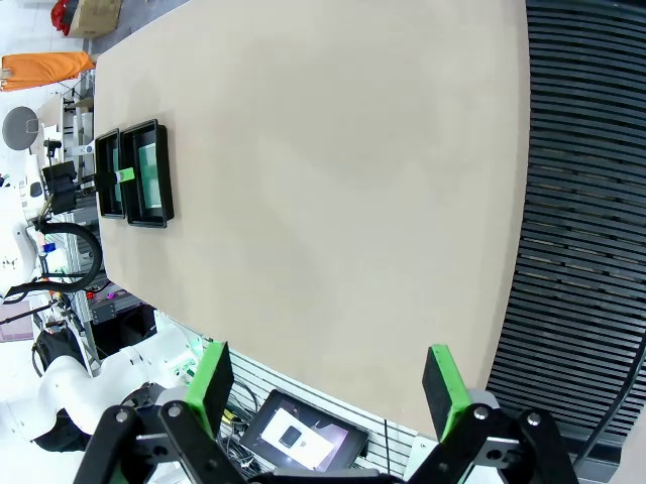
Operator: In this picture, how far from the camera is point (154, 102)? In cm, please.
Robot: Approximately 57.1 cm.
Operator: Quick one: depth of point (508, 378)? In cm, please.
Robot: Approximately 31.3 cm.
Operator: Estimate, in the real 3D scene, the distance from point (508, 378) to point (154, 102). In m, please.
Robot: Approximately 0.684 m.
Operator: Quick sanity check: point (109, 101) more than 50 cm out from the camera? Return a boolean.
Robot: True
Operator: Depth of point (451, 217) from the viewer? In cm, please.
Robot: Approximately 33.6 cm.
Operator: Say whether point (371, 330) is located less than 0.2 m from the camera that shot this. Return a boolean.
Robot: False
